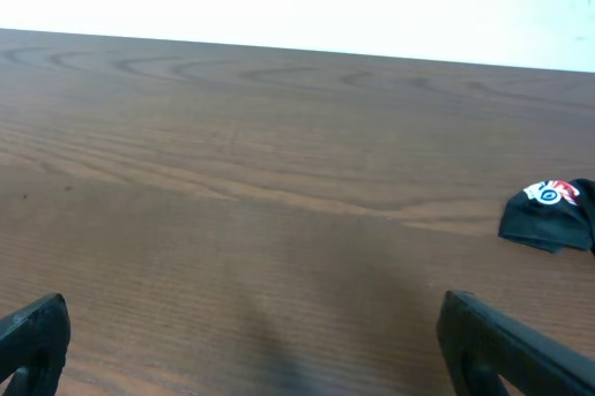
Query: In the direction the gripper is pointing, how far off is the black fabric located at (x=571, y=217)?
Result: About 18.3 centimeters.
Query: Is the black fabric further left than the gripper is? (yes/no)
Result: No.
